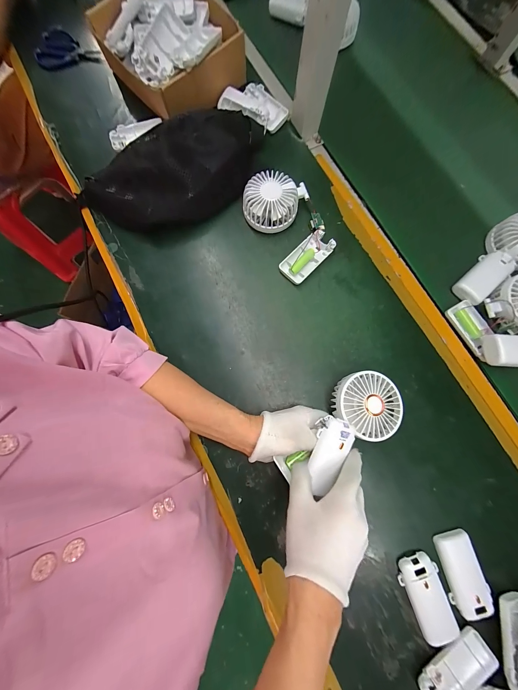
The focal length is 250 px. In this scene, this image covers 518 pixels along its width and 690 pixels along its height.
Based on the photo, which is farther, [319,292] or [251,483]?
[319,292]

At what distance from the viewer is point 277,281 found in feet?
1.30

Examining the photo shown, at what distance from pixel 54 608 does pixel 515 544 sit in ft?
1.68

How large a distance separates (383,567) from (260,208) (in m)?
0.53

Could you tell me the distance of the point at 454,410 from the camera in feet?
1.18

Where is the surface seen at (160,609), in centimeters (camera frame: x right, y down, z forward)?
(-7.5, 20.1, 18.7)

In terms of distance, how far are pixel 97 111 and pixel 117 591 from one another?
0.69 meters

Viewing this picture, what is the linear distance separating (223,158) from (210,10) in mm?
281

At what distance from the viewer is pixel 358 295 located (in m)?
0.39

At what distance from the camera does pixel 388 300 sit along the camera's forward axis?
15.45 inches

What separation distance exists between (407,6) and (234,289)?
2.194 ft

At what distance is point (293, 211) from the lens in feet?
1.29

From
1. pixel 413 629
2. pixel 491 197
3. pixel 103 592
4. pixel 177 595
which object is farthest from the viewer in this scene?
pixel 491 197

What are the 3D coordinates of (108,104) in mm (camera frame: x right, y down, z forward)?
(-280, -447, 457)

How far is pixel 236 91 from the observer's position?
0.44 m

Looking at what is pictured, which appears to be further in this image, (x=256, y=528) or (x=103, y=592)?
(x=256, y=528)

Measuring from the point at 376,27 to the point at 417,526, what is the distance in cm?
91.6

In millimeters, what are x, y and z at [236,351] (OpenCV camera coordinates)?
(-35, 10, 379)

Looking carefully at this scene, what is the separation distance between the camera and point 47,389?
8.05 inches

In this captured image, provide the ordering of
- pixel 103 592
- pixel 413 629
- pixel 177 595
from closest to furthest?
pixel 103 592
pixel 177 595
pixel 413 629

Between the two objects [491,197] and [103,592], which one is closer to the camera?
[103,592]

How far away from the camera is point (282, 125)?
0.44m

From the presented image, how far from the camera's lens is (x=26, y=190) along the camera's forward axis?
2.517 ft
